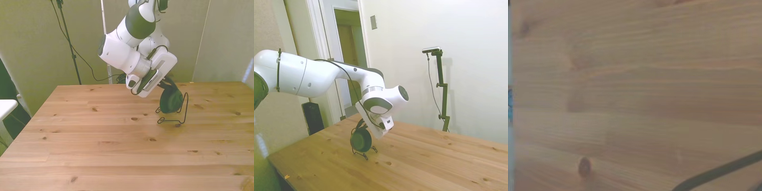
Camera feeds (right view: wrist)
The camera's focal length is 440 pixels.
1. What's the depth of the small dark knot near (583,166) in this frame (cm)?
The small dark knot near (583,166) sits about 46.7 centimeters away.
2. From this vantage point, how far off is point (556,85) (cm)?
51.1 centimeters, roughly.
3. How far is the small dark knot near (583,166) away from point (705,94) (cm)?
18.7 centimeters or so.
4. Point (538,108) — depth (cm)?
Looks like 54.7 centimeters.
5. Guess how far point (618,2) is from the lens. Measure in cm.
Estimated at 41.8 centimeters.
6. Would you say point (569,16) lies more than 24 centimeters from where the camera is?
yes
